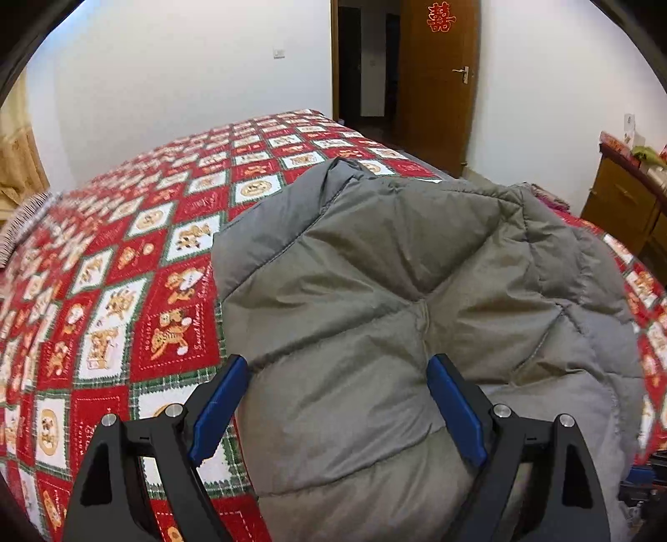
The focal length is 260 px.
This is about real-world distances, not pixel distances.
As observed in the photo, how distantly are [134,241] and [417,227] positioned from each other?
0.399 m

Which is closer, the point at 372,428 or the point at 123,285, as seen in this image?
the point at 372,428

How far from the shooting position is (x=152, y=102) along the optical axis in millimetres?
1146

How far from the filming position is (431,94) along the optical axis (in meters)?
1.666

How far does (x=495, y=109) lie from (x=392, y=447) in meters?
2.119

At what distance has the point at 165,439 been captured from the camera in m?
0.052

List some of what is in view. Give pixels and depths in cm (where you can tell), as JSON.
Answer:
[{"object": "grey puffer jacket", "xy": [375, 299]}, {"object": "wooden dresser", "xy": [625, 204]}, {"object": "wooden door", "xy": [433, 84], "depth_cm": 158.2}]

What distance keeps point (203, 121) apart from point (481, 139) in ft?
6.960

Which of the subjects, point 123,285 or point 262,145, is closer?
point 123,285

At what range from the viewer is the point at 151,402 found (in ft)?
0.504

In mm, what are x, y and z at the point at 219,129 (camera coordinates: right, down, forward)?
(-494, -670, 868)

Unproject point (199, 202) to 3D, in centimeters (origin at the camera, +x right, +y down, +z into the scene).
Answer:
(-22.5, -14.1, 37.0)

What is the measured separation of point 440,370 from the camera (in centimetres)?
9.6

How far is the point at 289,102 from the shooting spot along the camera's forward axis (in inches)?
64.25

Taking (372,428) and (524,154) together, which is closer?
(372,428)

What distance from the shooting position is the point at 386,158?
1.601 feet

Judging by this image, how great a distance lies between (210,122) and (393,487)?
215.7 centimetres

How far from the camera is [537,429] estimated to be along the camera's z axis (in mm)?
53
